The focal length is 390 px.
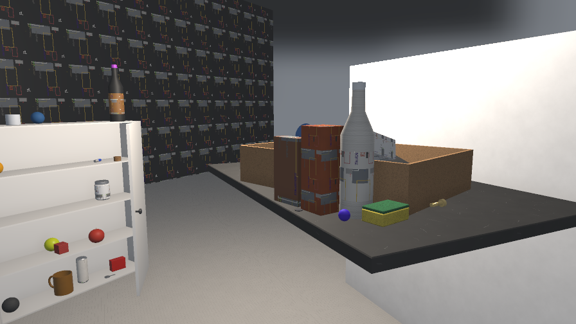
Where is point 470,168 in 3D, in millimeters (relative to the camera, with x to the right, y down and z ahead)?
(539, 20, 1142)

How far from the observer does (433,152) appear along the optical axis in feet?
4.01

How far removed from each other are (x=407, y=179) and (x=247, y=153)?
558 millimetres

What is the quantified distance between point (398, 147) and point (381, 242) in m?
0.65

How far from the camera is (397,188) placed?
88.8 centimetres

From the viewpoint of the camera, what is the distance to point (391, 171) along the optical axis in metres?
0.89

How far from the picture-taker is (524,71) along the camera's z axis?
3.680 feet

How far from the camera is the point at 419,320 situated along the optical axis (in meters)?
1.58

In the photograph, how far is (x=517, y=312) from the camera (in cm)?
119.2

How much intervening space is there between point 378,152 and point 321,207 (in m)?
0.26

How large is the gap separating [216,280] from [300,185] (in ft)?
4.42

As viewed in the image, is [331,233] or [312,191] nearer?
[331,233]

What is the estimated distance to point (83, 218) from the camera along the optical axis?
210.9 centimetres

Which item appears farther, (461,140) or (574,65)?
(461,140)

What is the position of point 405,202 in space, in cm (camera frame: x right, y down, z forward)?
(26.8, 9.3, 87.7)

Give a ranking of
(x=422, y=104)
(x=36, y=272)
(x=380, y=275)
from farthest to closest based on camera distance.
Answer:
(x=36, y=272), (x=380, y=275), (x=422, y=104)

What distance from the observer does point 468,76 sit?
1.30 meters

